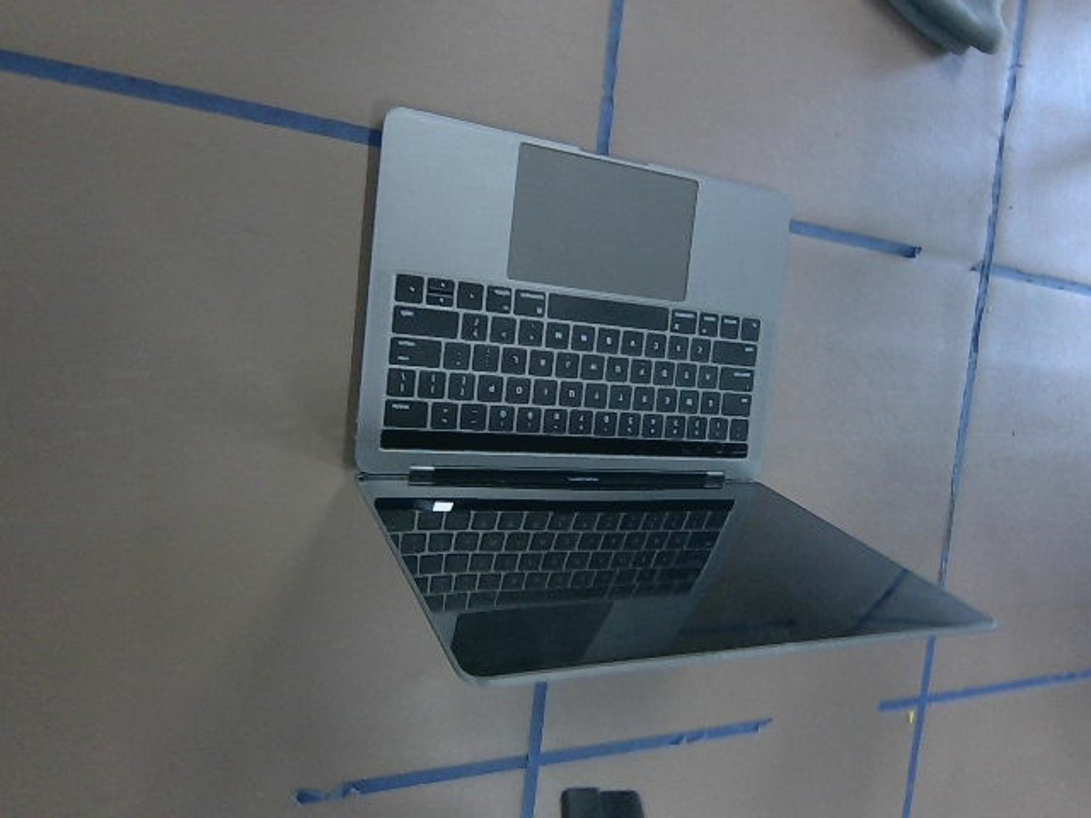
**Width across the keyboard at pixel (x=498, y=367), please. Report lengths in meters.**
0.101 meters.

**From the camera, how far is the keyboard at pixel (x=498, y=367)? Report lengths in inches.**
19.5 inches.

